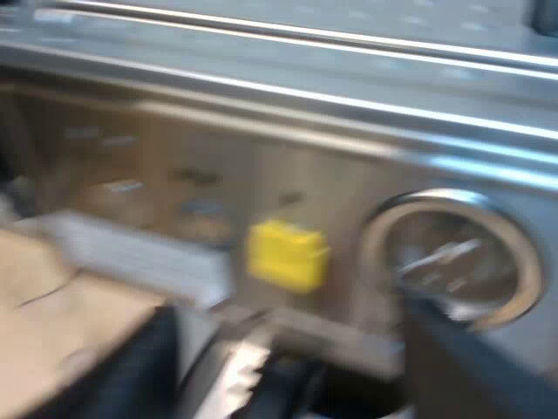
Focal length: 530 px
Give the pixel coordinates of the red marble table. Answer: This photo doesn't show any red marble table.
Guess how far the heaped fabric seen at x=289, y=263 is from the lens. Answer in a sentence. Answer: I can't see the heaped fabric here.
